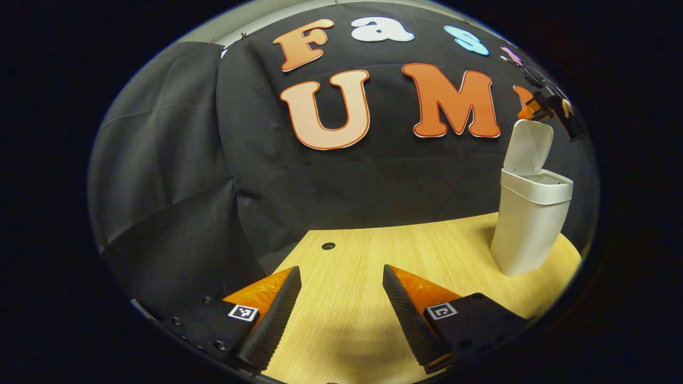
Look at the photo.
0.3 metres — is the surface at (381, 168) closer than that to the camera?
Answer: no
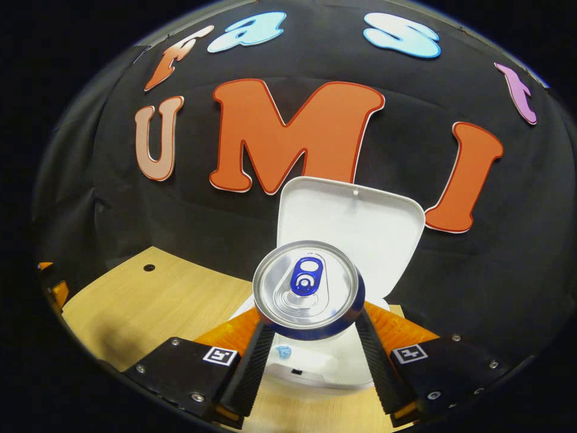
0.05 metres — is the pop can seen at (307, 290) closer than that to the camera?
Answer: no
